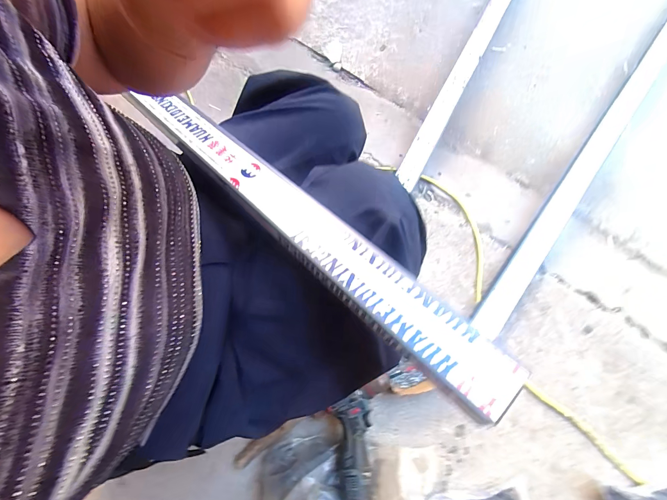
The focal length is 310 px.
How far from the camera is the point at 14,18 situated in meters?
0.179

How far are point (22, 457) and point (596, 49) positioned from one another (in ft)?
5.447

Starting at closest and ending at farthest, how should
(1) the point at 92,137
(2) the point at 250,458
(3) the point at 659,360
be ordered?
(1) the point at 92,137, (2) the point at 250,458, (3) the point at 659,360

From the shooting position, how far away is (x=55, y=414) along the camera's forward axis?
159 millimetres

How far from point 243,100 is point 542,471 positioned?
2.940 feet

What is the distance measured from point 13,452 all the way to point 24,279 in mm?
81

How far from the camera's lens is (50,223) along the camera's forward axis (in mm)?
168

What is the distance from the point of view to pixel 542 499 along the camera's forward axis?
24.81 inches

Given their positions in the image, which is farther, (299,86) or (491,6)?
(491,6)

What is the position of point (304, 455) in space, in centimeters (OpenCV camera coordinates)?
(-6.0, 41.7, 62.8)

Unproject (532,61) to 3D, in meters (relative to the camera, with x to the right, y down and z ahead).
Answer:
(0.638, -0.605, 1.015)

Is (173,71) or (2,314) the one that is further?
(173,71)

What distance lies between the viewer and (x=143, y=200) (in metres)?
0.215

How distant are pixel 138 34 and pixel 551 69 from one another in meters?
1.257

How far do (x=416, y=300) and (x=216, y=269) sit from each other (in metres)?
0.226

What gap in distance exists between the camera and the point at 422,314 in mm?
251

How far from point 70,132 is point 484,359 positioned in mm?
310

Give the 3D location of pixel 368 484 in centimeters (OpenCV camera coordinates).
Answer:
(6.1, 41.3, 54.7)

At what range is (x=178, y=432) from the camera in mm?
326

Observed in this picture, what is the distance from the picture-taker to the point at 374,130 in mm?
903

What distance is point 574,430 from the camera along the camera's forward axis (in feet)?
2.179

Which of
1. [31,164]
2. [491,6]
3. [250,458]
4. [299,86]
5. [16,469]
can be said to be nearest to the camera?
[16,469]

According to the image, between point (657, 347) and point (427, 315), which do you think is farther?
point (657, 347)
